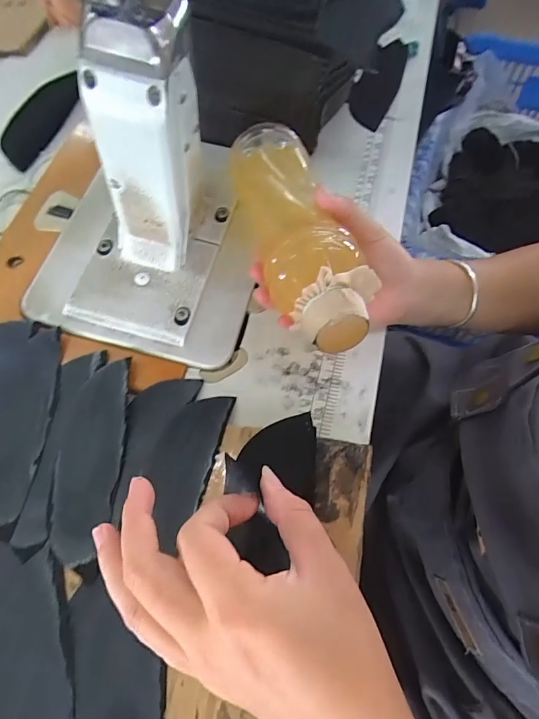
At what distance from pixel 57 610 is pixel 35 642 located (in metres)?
0.021

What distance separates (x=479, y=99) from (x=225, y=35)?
30.13 inches

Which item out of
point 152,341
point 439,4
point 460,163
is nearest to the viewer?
point 152,341

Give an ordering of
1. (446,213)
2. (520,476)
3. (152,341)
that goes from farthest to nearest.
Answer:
(446,213)
(152,341)
(520,476)

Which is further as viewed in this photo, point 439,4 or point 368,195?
point 439,4

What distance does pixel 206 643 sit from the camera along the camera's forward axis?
15.8 cm

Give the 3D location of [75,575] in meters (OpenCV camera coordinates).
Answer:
(-0.124, 0.138, 0.268)

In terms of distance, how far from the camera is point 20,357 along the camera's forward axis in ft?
1.059

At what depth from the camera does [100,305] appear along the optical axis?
338mm

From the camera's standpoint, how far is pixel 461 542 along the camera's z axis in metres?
0.340

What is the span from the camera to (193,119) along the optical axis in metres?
0.280

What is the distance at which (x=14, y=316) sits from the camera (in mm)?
335

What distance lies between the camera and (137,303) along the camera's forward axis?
33.9 centimetres

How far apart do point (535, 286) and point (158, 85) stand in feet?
1.068

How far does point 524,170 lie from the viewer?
846mm

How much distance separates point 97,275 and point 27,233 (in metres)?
0.093

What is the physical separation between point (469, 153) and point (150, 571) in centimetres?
99.0

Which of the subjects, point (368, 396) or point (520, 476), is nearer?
point (520, 476)

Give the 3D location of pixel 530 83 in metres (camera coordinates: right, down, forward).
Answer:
(0.547, -0.578, 0.877)

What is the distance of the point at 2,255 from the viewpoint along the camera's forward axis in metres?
0.367

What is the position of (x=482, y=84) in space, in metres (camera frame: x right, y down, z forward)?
(0.438, -0.564, 0.861)

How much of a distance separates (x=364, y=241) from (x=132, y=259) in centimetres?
19.2

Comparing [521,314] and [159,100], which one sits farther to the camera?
[521,314]
